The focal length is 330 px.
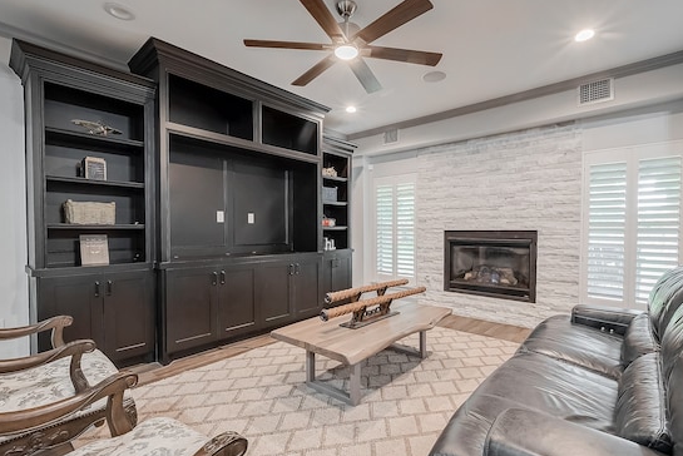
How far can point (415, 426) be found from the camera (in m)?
2.00

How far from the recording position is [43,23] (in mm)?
2446

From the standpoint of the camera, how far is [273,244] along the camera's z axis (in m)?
4.33

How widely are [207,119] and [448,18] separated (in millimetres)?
2597

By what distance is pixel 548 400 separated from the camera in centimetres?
141

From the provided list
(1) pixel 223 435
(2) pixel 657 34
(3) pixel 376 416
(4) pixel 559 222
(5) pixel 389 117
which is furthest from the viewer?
(5) pixel 389 117

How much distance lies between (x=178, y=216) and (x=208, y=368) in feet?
5.08

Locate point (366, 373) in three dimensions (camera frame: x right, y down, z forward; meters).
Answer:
(0.20, 1.14, 2.66)

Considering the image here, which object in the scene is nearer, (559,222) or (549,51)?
(549,51)

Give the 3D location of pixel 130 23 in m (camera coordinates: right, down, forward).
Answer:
(-1.58, -1.54, 2.45)

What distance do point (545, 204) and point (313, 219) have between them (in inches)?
108

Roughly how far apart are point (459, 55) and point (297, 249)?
291cm

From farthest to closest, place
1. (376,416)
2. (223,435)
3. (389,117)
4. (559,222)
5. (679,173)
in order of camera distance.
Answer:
(389,117) → (559,222) → (679,173) → (376,416) → (223,435)

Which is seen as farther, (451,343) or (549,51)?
(451,343)

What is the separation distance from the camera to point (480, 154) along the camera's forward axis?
4.23 m

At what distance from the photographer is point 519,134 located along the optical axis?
3932mm

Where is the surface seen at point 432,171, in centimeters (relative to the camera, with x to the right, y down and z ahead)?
(130, -82, 468)

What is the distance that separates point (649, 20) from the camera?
2367mm

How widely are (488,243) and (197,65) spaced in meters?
3.80

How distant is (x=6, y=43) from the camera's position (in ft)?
8.20

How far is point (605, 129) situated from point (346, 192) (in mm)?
3201

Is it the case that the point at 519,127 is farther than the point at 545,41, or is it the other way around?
the point at 519,127

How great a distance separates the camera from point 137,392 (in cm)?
242
